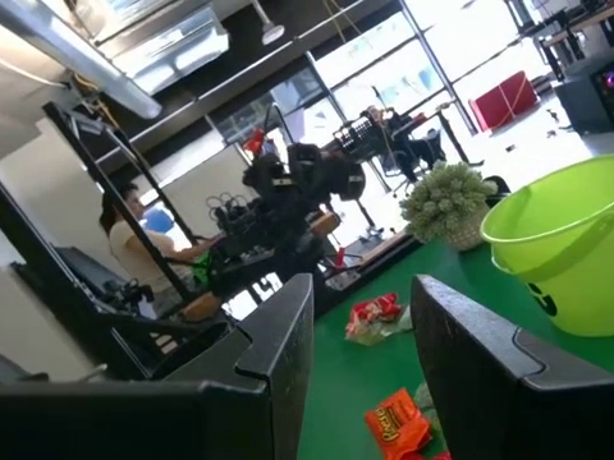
Prompt: After mirroring the image top-to-bottom, is the lime green basket located at (574, 235) on the left or right side?
Response: Right.

Prompt: Scanning the photo from its left edge to its right, does the centre come before or after the lime green basket located at (574, 235)?
Response: Before.

